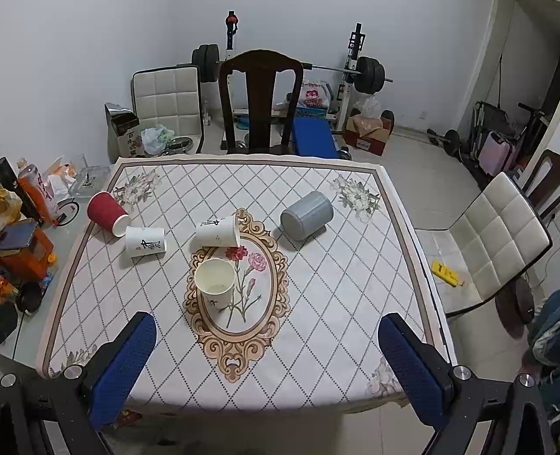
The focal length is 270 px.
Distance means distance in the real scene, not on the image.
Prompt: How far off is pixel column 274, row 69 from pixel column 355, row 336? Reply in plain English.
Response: I'd say 122.9 cm.

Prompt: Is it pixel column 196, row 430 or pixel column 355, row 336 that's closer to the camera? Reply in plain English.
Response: Pixel column 355, row 336, it seems.

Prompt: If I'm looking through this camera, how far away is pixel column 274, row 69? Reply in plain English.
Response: I'd estimate 118.1 cm.

